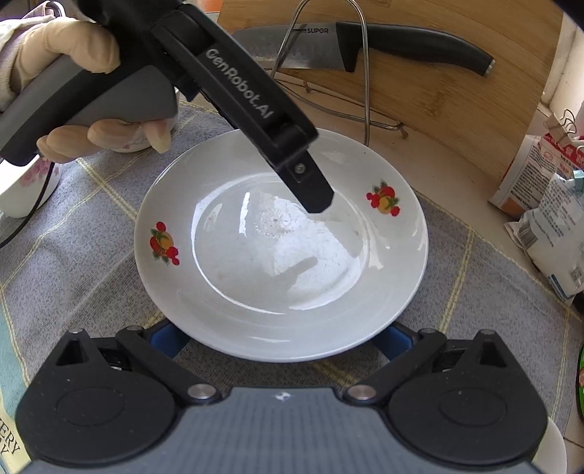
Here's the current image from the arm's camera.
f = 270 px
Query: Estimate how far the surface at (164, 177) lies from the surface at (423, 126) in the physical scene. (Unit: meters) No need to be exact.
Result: It's about 0.19 meters.
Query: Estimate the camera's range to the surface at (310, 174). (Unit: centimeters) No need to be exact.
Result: Roughly 13 centimeters from the viewpoint.
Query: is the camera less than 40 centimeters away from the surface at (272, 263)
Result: Yes
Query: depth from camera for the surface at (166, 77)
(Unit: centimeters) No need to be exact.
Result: 10 centimeters or so.
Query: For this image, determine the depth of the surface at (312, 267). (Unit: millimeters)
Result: Its depth is about 167 millimeters.
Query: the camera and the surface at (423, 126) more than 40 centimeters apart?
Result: No
